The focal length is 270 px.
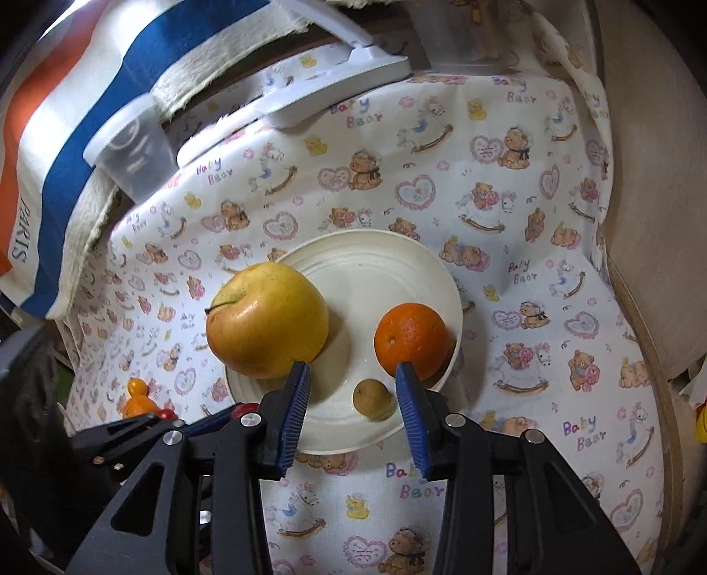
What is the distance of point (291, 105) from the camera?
0.152m

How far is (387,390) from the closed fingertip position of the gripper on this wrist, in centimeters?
4.5

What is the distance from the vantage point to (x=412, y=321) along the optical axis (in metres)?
0.158

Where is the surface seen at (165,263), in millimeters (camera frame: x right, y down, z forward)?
(-241, -44, 286)

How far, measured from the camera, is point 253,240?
266 mm

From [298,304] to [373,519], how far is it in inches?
5.92

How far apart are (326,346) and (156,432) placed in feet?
0.472

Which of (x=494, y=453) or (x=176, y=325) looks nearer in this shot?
(x=494, y=453)

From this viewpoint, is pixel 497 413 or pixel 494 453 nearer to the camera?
pixel 494 453

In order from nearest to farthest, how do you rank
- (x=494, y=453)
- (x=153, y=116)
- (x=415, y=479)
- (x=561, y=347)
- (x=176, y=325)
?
1. (x=494, y=453)
2. (x=415, y=479)
3. (x=561, y=347)
4. (x=153, y=116)
5. (x=176, y=325)

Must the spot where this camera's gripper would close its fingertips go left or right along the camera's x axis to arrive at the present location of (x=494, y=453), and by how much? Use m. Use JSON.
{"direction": "right", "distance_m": 0.041}

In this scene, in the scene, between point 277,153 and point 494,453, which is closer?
point 494,453

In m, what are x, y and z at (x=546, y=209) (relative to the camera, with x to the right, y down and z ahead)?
(0.177, -0.081, 0.193)

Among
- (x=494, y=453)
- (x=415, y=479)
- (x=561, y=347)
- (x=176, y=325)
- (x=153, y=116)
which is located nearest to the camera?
(x=494, y=453)

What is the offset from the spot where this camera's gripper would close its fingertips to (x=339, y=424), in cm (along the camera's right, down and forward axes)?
(-1.1, 5.0, 4.4)

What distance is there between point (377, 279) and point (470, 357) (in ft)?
0.335

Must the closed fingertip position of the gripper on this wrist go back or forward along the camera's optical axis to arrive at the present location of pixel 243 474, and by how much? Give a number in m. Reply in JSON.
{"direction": "back", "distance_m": 0.076}

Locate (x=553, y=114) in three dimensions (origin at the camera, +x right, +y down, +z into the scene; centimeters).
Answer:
(16.8, -15.4, 14.1)

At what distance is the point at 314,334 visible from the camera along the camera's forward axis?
0.180 metres

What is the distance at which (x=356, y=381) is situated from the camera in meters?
0.189

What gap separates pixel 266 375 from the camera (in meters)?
0.176

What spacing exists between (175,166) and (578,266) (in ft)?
1.458

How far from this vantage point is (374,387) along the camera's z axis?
0.515ft

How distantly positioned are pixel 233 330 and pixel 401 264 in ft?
0.478

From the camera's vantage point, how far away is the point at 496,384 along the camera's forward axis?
16.8 cm

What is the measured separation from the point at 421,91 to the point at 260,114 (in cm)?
12.5

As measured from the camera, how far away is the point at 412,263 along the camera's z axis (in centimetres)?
22.3
